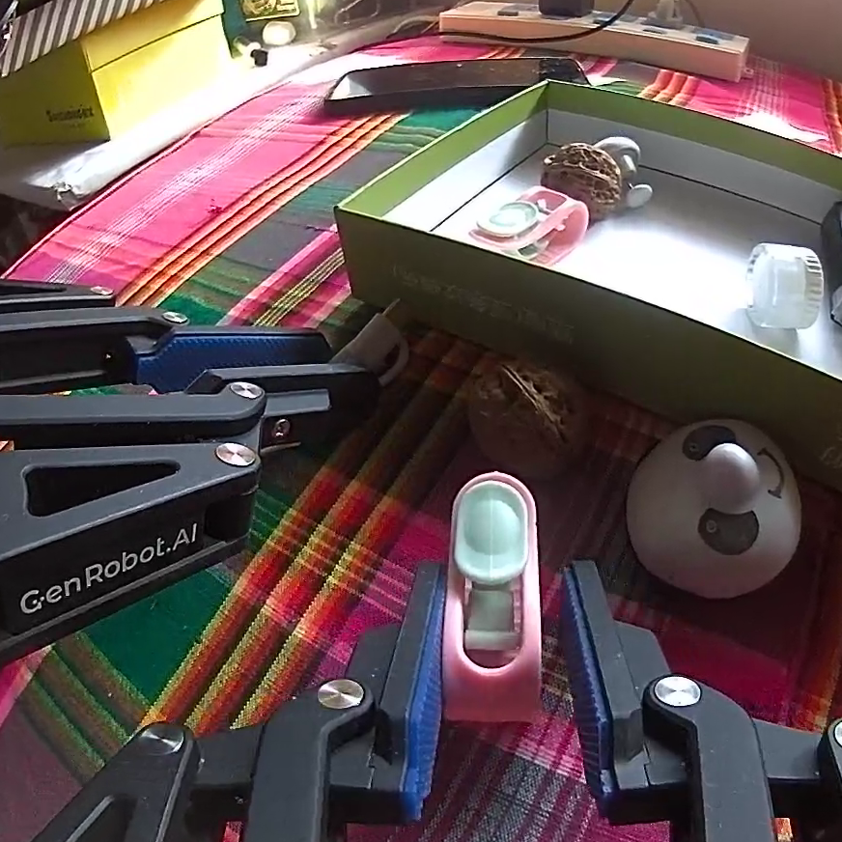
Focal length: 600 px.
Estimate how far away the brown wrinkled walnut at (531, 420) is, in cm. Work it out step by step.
True span: about 3.1 cm
Opposite edges: (464, 391), (584, 444)
Span in pixels = sqrt((584 - 464)^2 + (444 - 391)^2) = 131 px
Depth = focal length * true span / span in pixels = 600 * 3.1 / 131 = 14.2 cm
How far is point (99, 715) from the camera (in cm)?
10.8
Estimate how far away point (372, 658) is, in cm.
8.9
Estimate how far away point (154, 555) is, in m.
0.078
